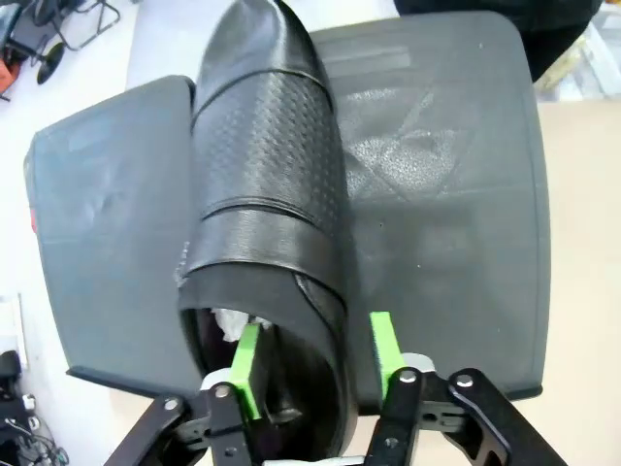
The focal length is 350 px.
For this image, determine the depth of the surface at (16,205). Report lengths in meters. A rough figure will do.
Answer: 1.84 m from the camera.
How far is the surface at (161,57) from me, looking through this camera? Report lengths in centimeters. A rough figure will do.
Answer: Around 155 cm.
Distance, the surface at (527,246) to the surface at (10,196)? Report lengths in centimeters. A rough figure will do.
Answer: About 292 cm apart.
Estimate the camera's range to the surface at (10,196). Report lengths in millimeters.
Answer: Looks like 1887 mm.
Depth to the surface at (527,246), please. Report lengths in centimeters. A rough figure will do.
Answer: Approximately 19 cm.
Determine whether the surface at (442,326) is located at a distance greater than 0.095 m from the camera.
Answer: Yes
